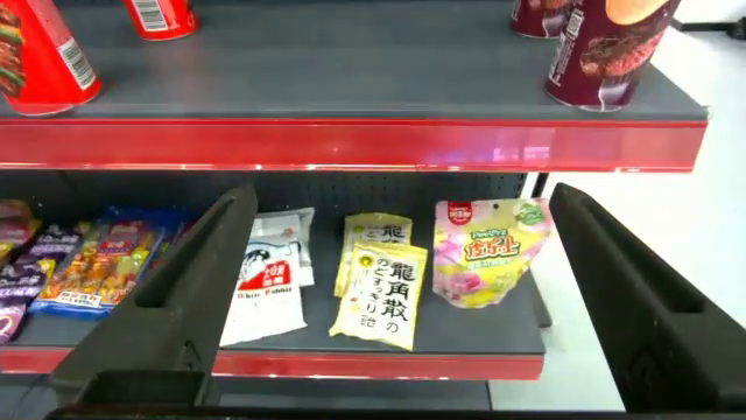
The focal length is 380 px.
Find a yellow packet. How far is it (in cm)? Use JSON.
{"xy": [379, 280], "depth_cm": 65.9}
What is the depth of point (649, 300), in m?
0.08
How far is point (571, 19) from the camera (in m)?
0.27
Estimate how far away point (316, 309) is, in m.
0.64
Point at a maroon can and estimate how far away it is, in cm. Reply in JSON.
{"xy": [606, 47], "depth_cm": 26.7}
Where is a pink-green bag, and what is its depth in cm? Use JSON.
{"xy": [484, 252], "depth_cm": 57.6}
